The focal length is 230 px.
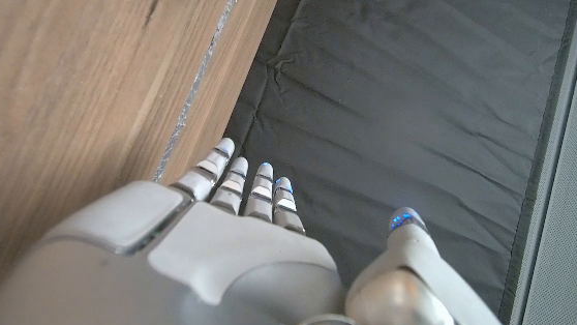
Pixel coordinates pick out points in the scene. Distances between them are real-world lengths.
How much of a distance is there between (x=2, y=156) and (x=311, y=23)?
611mm

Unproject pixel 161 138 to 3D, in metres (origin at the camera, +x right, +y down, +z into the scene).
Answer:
(-0.131, -0.023, 0.231)

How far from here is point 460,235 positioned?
2.094 ft

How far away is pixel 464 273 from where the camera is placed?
630 mm

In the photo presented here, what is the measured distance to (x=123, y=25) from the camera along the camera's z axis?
130 mm

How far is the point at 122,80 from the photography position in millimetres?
146

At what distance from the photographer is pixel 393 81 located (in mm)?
633

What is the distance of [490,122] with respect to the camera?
0.69m

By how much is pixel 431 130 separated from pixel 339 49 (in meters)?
0.32

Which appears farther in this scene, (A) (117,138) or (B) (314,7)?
(B) (314,7)

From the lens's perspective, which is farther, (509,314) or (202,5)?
(509,314)

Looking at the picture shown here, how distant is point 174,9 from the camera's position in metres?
0.17

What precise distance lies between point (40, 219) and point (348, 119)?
22.37 inches

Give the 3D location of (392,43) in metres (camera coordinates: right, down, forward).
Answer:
(0.279, -0.296, 0.639)

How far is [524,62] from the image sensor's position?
2.371 ft

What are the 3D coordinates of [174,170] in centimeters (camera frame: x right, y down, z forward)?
(-15.2, 1.0, 29.9)

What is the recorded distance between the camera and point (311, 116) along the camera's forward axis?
22.40 inches

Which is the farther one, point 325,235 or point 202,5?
point 325,235

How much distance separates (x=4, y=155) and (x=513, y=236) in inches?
37.62

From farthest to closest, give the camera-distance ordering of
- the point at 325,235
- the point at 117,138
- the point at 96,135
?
the point at 325,235 → the point at 117,138 → the point at 96,135

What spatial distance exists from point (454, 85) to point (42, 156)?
837mm

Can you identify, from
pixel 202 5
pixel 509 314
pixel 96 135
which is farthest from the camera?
pixel 509 314

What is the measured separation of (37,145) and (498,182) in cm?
90.9
